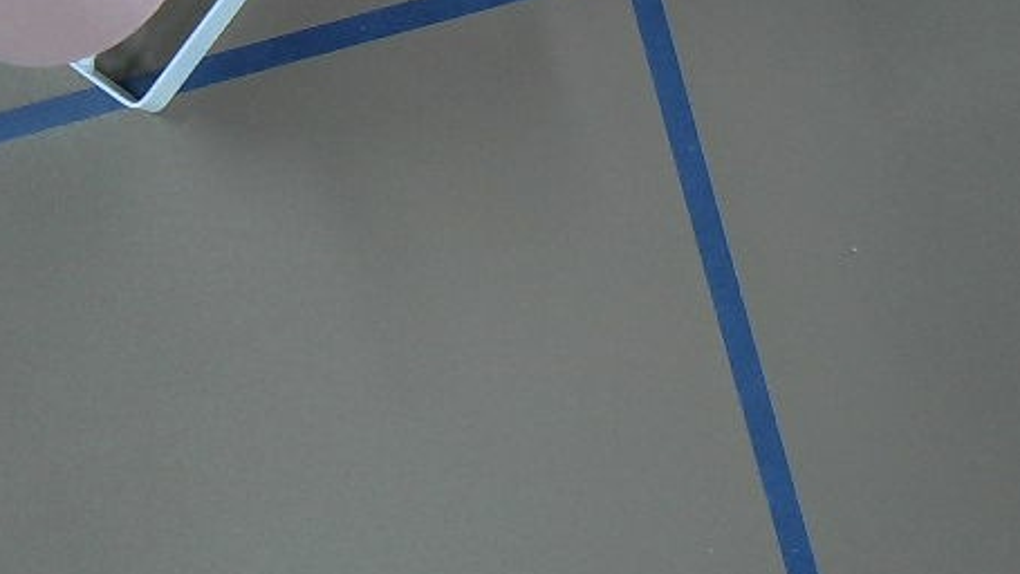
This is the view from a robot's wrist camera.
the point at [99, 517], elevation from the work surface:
0.0 inches
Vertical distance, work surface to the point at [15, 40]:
3.2 inches
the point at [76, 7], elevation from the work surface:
3.3 inches
